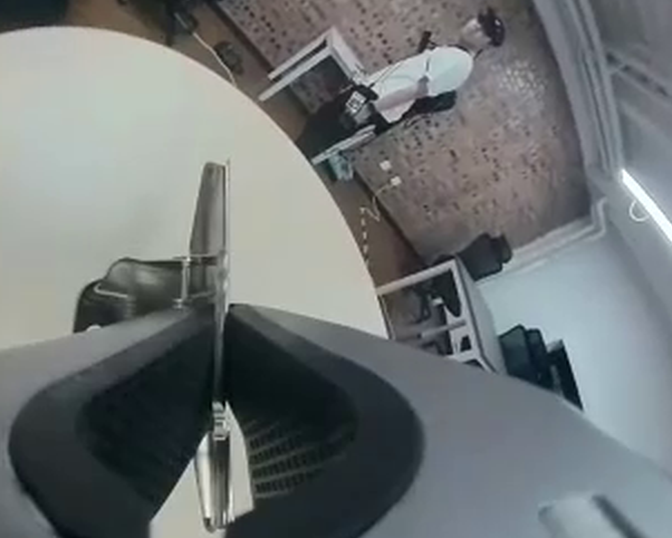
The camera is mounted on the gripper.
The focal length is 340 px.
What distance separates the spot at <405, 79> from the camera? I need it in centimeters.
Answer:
123.6 centimeters or so.
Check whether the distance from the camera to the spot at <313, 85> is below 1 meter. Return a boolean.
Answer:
False
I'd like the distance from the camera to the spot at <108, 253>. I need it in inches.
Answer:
Approximately 10.7 inches.
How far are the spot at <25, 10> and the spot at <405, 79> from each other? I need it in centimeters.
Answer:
The distance is about 147.9 centimeters.
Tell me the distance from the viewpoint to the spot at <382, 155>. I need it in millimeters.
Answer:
Somewhere near 2646 millimeters.
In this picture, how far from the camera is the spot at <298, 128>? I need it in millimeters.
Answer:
The depth is 2163 millimeters.
